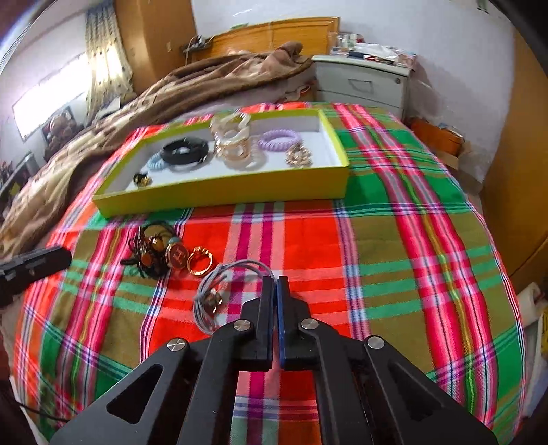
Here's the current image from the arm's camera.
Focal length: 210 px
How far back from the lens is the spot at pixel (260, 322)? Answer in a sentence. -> The picture puts the spot at pixel (260, 322) at a depth of 8.2 centimetres.
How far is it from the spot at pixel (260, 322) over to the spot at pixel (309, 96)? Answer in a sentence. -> A straight line from the spot at pixel (260, 322) to the spot at pixel (309, 96) would be 97.4 centimetres long.
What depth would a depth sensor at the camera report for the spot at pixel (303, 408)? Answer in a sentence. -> The camera sees the spot at pixel (303, 408) at a depth of 8.2 centimetres.
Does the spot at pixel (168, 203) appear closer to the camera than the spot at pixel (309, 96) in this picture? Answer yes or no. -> yes
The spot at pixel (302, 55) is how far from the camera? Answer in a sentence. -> Along the camera's viewing axis, the spot at pixel (302, 55) is 75.3 centimetres out.
